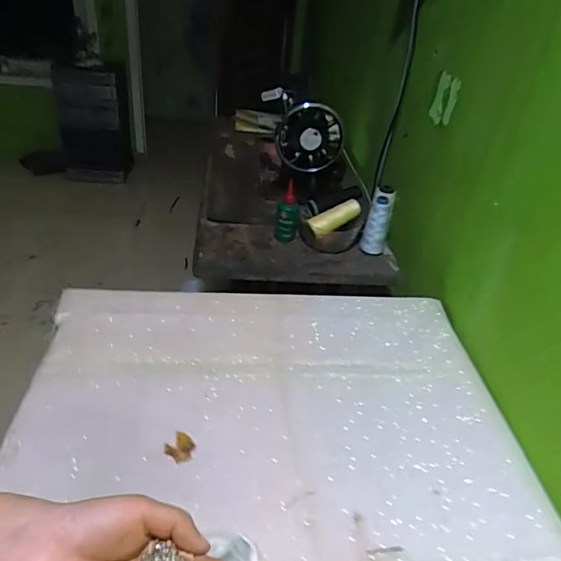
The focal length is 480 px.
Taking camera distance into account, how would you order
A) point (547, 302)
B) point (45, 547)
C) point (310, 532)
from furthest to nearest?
1. point (547, 302)
2. point (310, 532)
3. point (45, 547)

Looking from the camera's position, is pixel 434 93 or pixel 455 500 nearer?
pixel 455 500

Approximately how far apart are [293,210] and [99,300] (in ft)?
1.24

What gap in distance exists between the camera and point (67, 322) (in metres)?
0.68

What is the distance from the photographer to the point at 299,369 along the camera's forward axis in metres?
0.66

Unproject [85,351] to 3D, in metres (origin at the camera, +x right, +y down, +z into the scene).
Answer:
(-0.264, 0.096, 0.643)

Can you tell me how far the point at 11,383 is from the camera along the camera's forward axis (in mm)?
1464

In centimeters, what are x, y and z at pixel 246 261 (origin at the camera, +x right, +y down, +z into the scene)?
(-6.2, -3.4, 86.1)

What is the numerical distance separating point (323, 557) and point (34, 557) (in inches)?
11.07

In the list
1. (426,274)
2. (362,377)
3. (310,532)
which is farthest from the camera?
(426,274)

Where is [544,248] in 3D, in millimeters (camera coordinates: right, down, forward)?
(325, -40, 583)

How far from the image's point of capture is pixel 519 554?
47.8cm

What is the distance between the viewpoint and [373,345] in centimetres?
69.7

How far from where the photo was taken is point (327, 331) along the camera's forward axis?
0.71m

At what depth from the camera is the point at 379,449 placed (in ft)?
1.83

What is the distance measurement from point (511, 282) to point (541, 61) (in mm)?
271

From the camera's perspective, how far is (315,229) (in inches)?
34.05

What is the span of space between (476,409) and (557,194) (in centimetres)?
29.0

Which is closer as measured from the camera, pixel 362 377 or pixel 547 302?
pixel 547 302

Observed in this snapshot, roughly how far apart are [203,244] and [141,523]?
0.61 m

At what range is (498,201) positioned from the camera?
64.0 cm

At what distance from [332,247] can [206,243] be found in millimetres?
234

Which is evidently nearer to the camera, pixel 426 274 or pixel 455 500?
pixel 455 500
